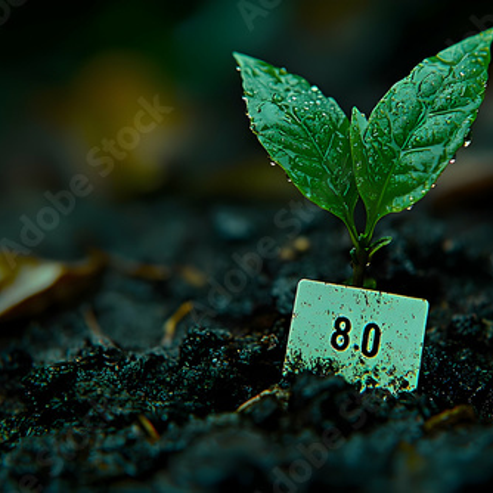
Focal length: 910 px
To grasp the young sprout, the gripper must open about 0.049 metres.
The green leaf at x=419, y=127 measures 0.021 metres across.
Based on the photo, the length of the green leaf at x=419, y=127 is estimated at 0.054 metres.
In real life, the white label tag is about 0.031 metres long.
